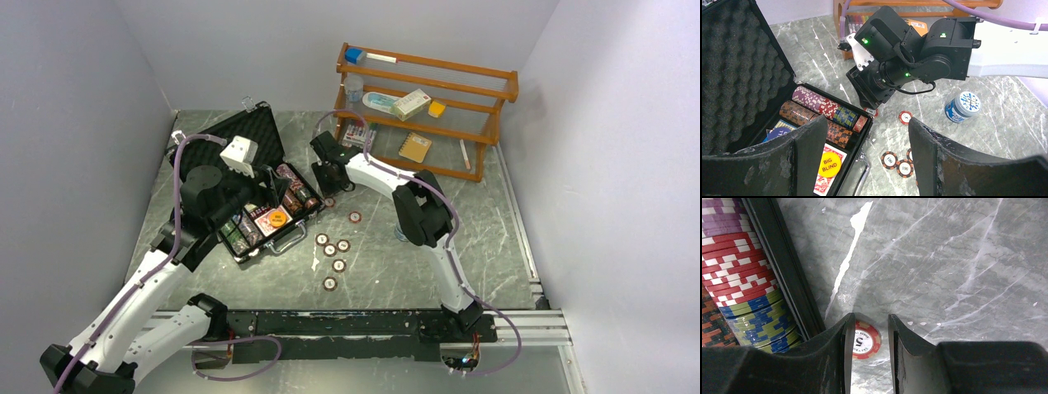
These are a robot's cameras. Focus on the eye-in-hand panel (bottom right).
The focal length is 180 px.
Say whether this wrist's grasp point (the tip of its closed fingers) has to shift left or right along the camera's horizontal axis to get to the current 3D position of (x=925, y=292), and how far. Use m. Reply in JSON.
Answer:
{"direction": "right", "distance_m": 0.043}

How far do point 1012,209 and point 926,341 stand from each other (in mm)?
106

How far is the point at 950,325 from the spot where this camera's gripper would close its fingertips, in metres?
0.068

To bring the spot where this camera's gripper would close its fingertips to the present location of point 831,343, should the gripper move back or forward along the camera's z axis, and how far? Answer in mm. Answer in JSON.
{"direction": "back", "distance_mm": 66}

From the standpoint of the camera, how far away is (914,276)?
0.137 metres

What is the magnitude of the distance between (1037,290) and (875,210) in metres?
0.135

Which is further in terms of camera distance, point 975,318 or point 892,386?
point 892,386

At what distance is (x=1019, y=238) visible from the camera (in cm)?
12.1

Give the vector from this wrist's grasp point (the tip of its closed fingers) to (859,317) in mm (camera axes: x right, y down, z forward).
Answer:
(-10, 1, 6)

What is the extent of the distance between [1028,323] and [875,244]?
0.457 feet

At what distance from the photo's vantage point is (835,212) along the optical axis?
124mm

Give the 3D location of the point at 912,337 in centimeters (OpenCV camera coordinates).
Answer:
(1.8, 2.1, 9.0)

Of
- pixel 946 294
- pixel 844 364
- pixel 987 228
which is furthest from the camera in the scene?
pixel 946 294

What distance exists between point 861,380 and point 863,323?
69 millimetres

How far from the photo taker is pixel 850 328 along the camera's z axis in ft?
0.398

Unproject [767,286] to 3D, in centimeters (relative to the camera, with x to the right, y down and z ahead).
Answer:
(-7.0, -0.5, 11.2)

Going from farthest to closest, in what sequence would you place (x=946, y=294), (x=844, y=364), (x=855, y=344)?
(x=855, y=344)
(x=946, y=294)
(x=844, y=364)

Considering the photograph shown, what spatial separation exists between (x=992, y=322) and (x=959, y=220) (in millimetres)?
87

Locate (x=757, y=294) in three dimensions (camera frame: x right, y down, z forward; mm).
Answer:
(-74, 0, 107)

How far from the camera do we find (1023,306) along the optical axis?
0.139 m

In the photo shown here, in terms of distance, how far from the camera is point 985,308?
0.142 m

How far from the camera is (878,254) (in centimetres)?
13.3

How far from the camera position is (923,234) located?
0.125m

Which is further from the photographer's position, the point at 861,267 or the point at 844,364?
the point at 861,267

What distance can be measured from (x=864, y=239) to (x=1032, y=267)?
0.406 feet

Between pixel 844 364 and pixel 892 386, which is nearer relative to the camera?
pixel 844 364

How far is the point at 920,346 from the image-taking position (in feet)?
0.251
